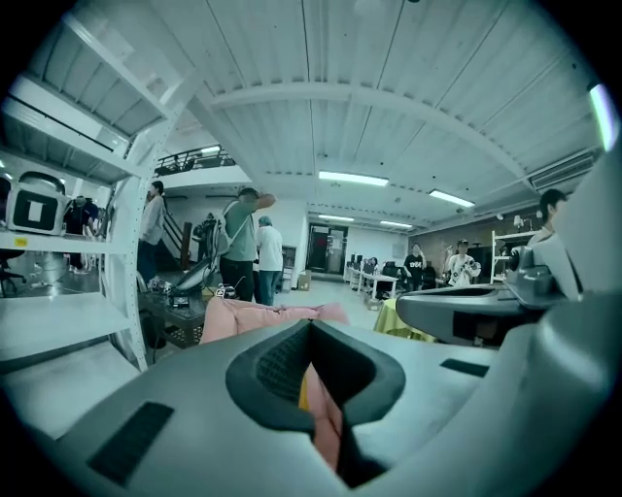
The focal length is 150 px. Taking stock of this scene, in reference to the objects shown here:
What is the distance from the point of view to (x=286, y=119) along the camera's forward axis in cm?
163.0

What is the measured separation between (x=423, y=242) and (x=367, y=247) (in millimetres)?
2241

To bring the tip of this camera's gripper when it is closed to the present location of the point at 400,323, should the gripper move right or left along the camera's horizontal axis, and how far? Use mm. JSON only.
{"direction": "right", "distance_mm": 726}

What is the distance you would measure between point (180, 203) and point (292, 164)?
4.086 m

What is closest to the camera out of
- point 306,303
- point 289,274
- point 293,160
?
point 293,160

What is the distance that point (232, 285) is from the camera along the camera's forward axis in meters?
1.309

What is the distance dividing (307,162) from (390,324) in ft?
9.463

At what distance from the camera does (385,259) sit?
486.8cm

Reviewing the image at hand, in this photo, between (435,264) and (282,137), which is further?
(435,264)

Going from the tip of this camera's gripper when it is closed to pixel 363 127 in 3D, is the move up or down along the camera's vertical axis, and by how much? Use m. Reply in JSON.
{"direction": "up", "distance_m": 1.676}

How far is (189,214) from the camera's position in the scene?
12.483ft

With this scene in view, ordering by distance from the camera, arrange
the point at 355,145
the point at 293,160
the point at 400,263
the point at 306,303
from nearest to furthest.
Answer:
the point at 355,145
the point at 293,160
the point at 306,303
the point at 400,263

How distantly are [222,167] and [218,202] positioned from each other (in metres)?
1.124

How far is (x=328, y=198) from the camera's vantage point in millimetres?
4251

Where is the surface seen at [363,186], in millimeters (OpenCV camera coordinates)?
(1271, -1450, 3245)

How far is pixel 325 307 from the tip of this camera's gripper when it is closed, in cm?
65.3

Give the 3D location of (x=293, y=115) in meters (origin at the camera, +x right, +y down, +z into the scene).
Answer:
(-0.219, -1.749, 1.537)

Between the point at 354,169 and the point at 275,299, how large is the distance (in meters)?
3.258

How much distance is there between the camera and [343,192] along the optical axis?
3.734 meters

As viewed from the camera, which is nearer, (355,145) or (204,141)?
(355,145)

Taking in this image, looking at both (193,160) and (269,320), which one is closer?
(269,320)

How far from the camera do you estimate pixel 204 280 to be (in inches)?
42.76

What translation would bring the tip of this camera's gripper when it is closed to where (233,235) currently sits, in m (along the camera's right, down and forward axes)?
(-0.712, -0.164, 1.145)

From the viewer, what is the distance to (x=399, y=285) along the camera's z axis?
4304 mm

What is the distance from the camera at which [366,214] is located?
479.4cm

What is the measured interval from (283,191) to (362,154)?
99.18 inches

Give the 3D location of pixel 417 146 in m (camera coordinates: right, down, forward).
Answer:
(1.590, -1.516, 1.640)
